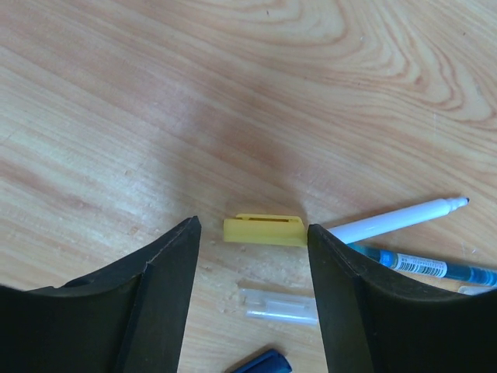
> What is the distance between the camera and the yellow cap seen at x=263, y=230? Roughly is fine. Tell me briefly.
Close to 15 centimeters.
